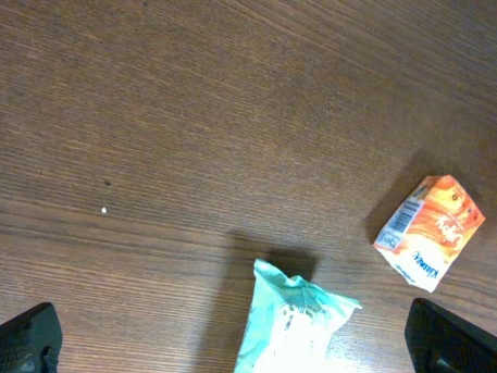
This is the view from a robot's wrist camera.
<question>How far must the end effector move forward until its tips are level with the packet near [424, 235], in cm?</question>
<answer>approximately 14.7cm</answer>
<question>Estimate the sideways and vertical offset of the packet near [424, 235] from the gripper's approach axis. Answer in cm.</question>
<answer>right by 13.8cm, down by 6.6cm</answer>
